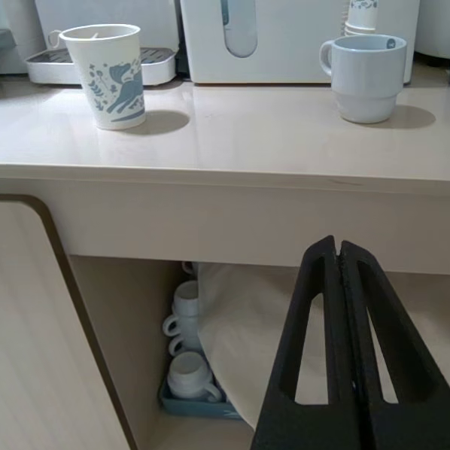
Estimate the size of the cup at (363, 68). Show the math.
True size ≈ 9.5 cm
Edges: (363, 35), (363, 123)
Size in the image = 123 - 35 = 88 px
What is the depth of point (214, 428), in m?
0.799
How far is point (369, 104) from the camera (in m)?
0.508
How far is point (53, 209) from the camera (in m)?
0.485
